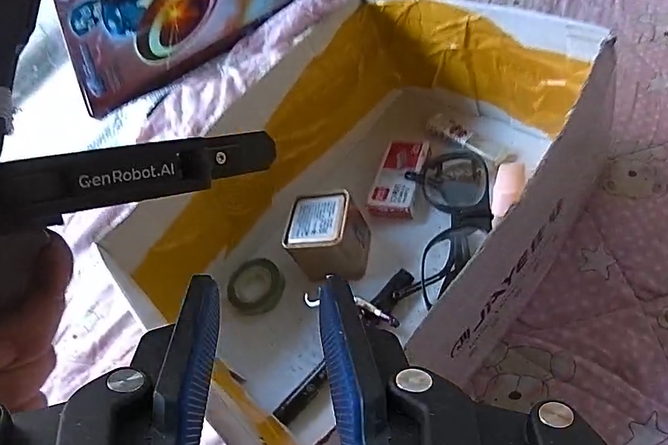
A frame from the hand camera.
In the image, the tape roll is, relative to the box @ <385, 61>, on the left.
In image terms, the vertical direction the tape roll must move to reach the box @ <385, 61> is up.
